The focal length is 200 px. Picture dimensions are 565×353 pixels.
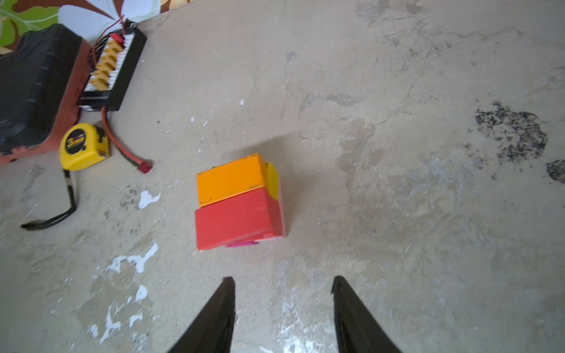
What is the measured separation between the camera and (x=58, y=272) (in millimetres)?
243

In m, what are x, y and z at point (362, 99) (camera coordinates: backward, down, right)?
(-0.220, -0.079, 0.089)

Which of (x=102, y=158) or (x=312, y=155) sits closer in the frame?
(x=312, y=155)

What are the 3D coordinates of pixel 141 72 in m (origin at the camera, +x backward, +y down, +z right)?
(-0.320, -0.155, -0.226)

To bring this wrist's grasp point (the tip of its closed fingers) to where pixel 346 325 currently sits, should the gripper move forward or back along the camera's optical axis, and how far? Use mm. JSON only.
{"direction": "back", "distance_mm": 25}

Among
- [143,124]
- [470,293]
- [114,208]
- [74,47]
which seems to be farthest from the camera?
[74,47]

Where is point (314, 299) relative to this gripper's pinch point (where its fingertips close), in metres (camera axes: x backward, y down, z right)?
(-0.081, 0.052, 0.029)

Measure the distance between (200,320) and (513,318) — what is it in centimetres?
21.7

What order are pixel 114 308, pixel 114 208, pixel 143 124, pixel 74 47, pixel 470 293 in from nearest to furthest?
pixel 470 293 → pixel 114 308 → pixel 114 208 → pixel 143 124 → pixel 74 47

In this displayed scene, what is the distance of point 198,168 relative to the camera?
0.241 meters

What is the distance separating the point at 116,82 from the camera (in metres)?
0.301

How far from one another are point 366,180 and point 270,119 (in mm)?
126

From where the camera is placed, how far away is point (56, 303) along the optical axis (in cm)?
23.2

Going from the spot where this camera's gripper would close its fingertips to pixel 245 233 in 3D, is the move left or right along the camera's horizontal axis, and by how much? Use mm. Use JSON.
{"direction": "left", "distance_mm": 25}

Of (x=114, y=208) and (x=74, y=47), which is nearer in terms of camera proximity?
(x=114, y=208)

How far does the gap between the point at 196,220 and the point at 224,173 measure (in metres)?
0.040

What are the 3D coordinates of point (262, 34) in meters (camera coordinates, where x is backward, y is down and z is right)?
(-0.285, -0.190, -0.029)

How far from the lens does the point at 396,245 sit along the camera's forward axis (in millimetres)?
173

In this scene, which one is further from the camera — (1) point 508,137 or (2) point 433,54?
(2) point 433,54

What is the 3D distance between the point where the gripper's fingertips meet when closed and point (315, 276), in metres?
0.097

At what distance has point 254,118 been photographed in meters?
0.244

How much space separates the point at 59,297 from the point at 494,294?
43.5cm

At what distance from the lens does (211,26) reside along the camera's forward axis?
0.316 meters

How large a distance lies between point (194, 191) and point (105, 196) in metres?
0.133

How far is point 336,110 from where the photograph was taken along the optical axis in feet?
0.732

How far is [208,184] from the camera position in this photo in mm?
163

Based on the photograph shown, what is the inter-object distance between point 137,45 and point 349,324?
0.446 m
